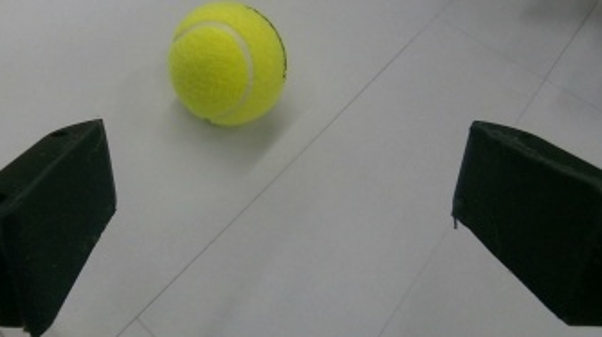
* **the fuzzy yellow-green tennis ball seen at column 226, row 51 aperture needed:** 0.060 m
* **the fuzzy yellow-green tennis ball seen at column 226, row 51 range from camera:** 0.191 m
